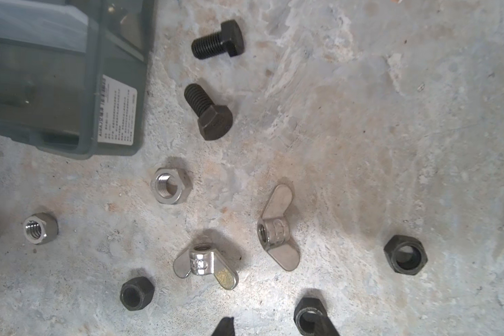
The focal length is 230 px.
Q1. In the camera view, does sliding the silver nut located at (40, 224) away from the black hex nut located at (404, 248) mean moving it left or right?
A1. left

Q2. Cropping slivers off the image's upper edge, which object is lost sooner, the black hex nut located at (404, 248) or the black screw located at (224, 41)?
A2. the black screw

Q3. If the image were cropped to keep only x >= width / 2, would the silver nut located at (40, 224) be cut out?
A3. yes

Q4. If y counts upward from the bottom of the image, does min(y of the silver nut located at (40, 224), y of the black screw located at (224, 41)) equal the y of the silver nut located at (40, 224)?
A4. yes

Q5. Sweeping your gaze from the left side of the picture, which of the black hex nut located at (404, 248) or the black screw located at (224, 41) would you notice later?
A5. the black hex nut

